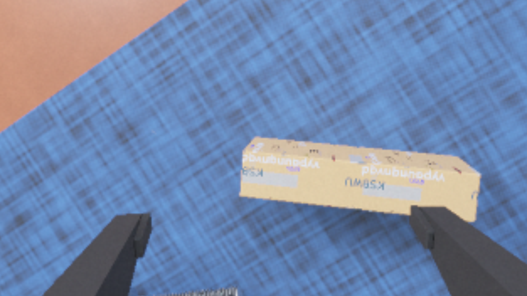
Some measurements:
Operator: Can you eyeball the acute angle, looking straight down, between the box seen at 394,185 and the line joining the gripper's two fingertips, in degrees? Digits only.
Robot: 6
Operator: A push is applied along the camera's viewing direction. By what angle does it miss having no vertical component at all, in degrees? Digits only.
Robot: 78
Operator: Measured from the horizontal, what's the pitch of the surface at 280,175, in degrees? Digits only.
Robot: 0
